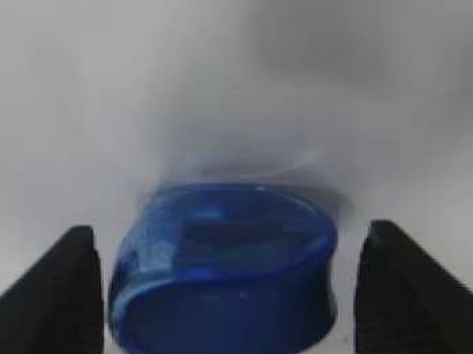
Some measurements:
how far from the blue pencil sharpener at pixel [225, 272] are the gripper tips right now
Around 1.6 centimetres.

